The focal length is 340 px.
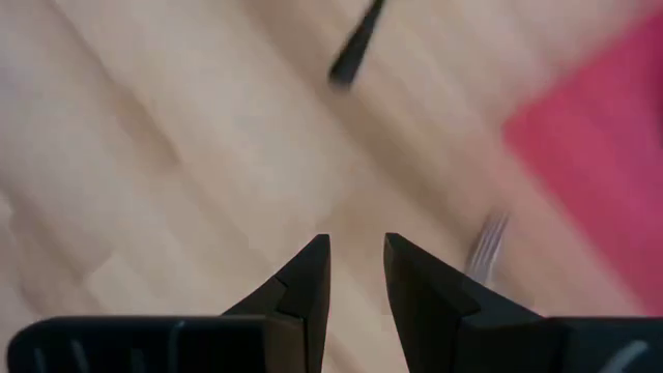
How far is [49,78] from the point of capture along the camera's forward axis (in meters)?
0.27

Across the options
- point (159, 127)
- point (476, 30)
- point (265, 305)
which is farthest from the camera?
point (159, 127)

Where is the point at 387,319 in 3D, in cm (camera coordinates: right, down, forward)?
(4.5, 9.9, 25.2)

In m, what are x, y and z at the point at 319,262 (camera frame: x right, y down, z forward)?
(-0.002, 0.018, 0.083)

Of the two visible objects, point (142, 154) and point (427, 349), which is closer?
point (427, 349)

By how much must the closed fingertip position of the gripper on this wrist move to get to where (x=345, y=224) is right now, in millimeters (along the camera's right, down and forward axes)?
(2, 8, 144)

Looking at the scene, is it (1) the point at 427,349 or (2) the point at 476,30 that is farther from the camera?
(2) the point at 476,30

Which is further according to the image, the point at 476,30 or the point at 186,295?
the point at 186,295

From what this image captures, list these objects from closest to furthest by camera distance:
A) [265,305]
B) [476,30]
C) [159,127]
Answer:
[265,305]
[476,30]
[159,127]

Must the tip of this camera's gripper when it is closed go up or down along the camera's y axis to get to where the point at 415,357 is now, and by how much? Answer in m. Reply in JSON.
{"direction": "down", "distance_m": 0.022}

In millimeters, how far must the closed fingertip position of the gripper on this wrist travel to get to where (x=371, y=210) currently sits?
143

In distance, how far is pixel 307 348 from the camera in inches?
2.37

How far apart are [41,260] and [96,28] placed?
0.640 ft

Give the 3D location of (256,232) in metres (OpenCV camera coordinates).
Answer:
(-0.056, 0.034, 0.259)

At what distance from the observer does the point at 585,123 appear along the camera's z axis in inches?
9.26

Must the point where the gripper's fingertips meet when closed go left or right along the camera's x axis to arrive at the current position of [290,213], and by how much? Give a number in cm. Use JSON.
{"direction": "left", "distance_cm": 3.9}

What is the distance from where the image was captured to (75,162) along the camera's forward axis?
27.1 centimetres

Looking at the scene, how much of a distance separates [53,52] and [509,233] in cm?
38.1

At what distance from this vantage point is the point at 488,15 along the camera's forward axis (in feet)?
0.78

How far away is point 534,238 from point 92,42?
0.37m

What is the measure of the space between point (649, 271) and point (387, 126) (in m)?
0.21

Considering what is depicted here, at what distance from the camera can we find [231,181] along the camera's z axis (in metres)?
0.26

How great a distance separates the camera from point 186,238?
0.868 feet

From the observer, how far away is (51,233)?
27.5 cm

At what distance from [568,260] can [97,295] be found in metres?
0.36

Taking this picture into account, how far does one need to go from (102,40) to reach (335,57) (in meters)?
0.19

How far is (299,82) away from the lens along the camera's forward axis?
25.2 centimetres
